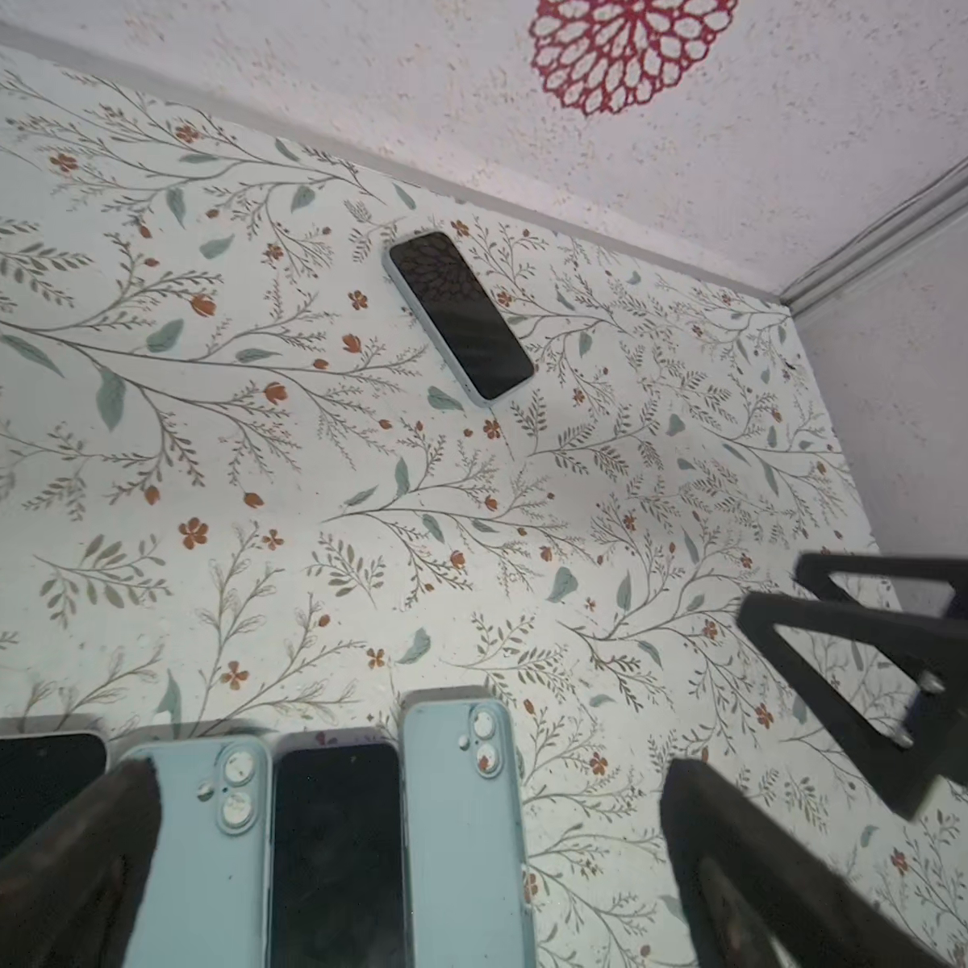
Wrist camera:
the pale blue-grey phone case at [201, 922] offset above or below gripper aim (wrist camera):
down 20.2 cm
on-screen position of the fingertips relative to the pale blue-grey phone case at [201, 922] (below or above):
above
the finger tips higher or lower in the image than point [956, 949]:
higher
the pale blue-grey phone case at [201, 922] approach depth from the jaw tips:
8.2 cm
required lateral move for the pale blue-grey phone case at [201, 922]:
left
